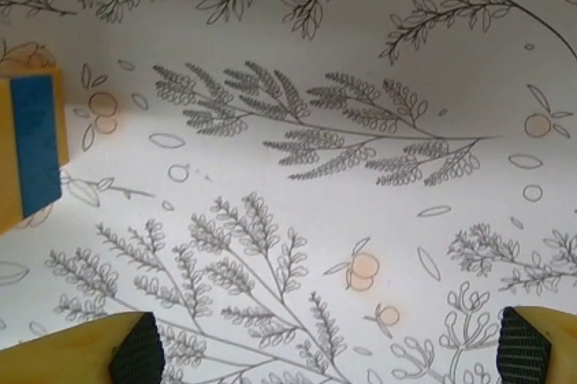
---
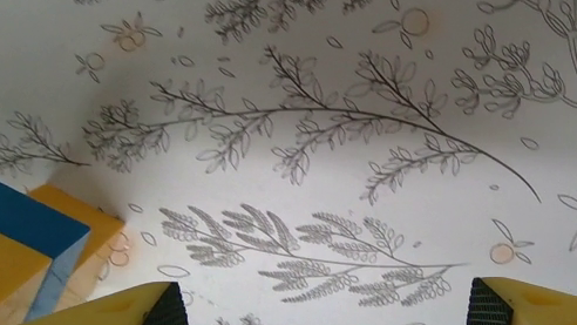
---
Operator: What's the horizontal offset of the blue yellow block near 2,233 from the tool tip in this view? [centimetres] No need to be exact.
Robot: I'd say 8 centimeters to the left.
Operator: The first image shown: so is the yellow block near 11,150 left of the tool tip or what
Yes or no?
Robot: yes
